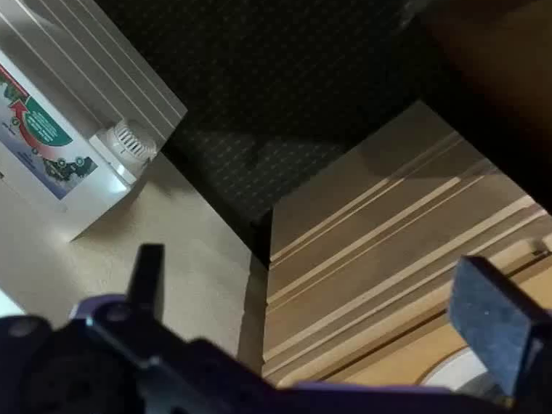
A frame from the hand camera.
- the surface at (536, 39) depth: 579 millimetres
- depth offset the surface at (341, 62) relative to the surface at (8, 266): 636 millimetres
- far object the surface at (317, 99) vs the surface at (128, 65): the surface at (317, 99)
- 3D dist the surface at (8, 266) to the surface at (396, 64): 933 millimetres
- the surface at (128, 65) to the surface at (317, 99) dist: 474 millimetres
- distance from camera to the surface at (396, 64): 1213 millimetres
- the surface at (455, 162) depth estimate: 809 millimetres
